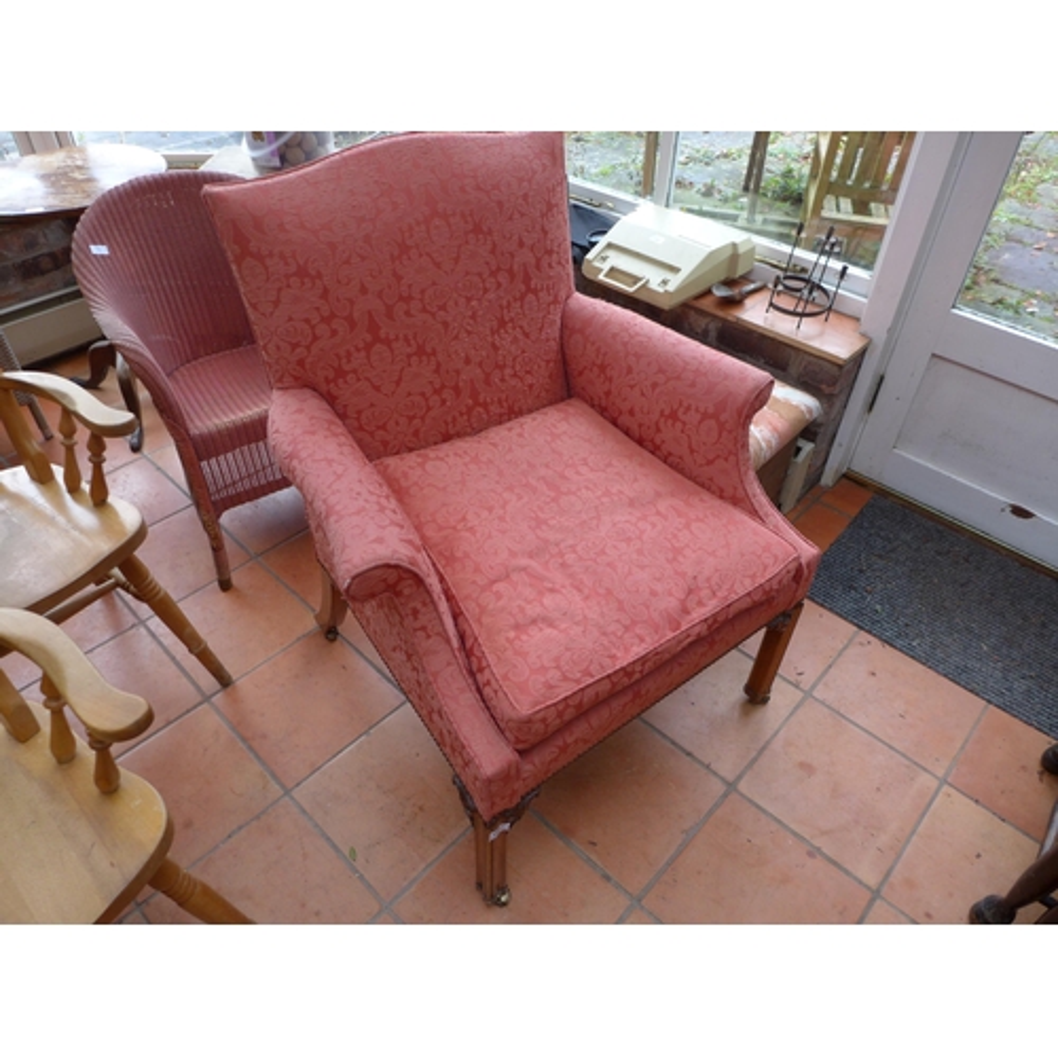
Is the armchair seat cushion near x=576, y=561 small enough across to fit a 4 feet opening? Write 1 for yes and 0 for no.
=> 1
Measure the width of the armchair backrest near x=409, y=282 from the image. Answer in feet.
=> 1.7 feet
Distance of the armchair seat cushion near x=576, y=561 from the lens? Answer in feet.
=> 4.7 feet
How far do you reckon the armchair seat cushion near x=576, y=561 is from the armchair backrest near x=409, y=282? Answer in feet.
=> 1.6 feet
